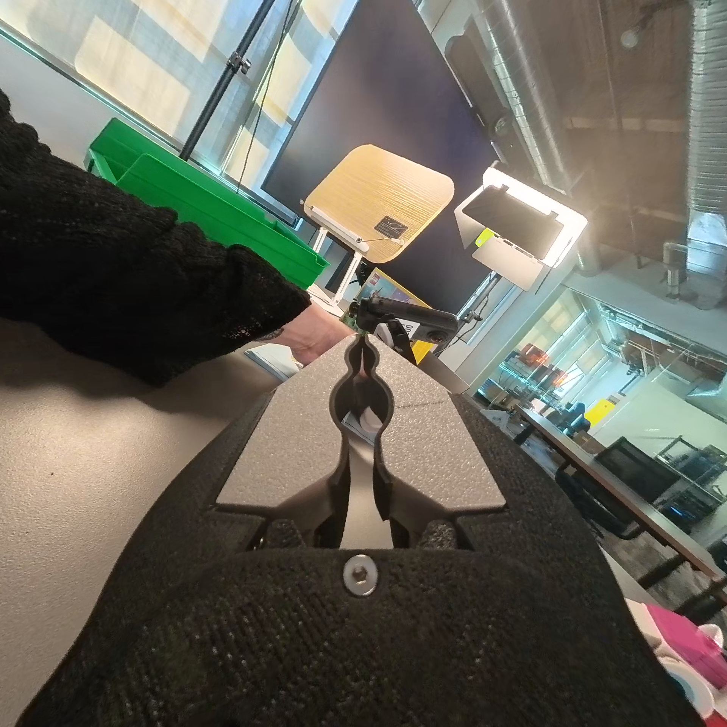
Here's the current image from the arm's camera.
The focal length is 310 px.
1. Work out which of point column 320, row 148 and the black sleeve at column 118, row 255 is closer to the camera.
black sleeve at column 118, row 255
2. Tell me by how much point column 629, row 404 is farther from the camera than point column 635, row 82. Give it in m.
2.5
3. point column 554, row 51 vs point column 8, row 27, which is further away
point column 554, row 51
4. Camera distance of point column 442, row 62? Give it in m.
1.4
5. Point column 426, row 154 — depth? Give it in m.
1.7
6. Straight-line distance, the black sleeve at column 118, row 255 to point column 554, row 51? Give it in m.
4.0
